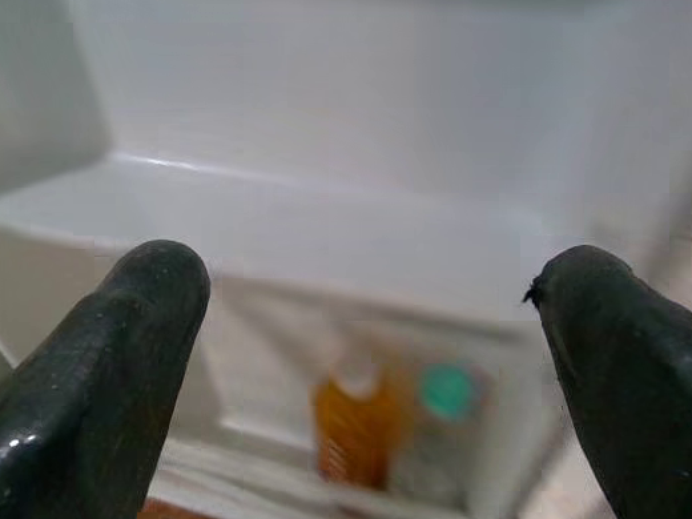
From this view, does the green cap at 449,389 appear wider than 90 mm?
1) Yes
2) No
2)
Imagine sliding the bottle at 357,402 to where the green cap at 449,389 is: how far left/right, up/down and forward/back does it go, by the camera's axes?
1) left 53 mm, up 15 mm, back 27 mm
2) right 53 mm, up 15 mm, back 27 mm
2)
